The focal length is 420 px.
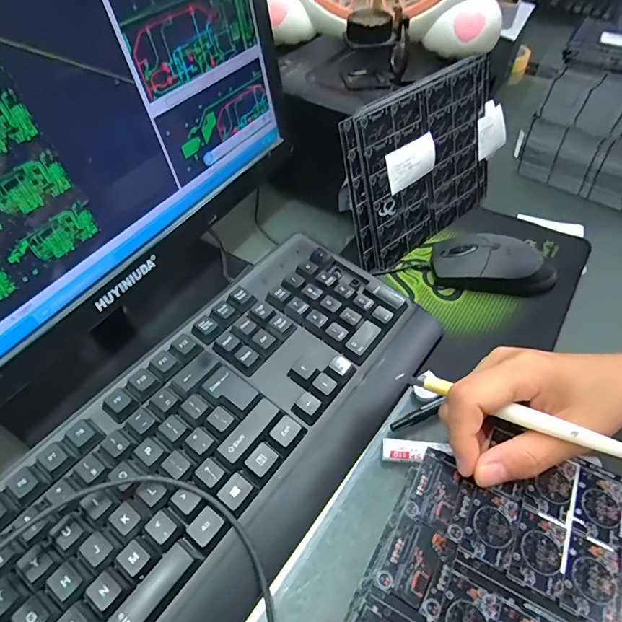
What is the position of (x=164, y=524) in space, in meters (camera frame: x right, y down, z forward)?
(-0.084, 0.123, 0.243)

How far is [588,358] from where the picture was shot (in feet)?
0.833

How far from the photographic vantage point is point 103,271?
0.293m

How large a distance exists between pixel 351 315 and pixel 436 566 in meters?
0.181

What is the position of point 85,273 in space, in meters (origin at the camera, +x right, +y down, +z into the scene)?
(-0.151, -0.025, 0.285)

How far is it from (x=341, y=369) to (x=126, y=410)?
151 millimetres

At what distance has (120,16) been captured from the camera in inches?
9.79

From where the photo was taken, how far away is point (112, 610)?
21.9 centimetres

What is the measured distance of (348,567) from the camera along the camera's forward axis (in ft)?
0.841

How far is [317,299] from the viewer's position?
0.347 m

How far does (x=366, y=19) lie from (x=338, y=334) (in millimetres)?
263

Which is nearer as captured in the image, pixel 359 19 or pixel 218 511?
pixel 218 511

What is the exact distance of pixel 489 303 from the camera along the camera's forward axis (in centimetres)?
39.5

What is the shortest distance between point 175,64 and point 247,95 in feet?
0.251

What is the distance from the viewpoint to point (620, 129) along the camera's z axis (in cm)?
44.0

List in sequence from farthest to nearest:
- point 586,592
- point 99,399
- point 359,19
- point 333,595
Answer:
1. point 359,19
2. point 99,399
3. point 333,595
4. point 586,592

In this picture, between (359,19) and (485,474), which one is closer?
(485,474)

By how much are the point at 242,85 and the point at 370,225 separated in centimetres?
15.9

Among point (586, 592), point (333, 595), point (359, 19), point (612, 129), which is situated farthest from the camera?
point (612, 129)

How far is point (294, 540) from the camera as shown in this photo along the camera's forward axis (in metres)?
0.261

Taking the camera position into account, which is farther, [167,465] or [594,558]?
[167,465]

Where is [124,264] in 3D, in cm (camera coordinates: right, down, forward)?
(-13.4, -3.3, 30.4)

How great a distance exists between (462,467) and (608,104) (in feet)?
1.402
